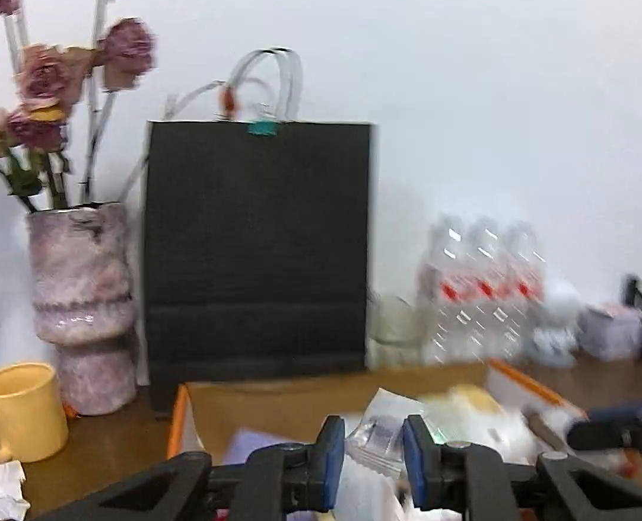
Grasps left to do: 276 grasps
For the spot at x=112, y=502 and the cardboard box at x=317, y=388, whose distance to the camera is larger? the cardboard box at x=317, y=388
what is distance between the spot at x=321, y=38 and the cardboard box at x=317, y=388 around 18.2 inches
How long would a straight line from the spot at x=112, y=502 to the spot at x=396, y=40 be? around 25.8 inches
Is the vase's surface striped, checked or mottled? Mottled
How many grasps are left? 276 grasps
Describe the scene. A black gripper reaches over an open box of assorted items on a brown surface. Behind it are a black paper bag, a vase of dried-looking roses, a yellow mug and some clear plastic bottles with red markings. A plain white wall fills the background.
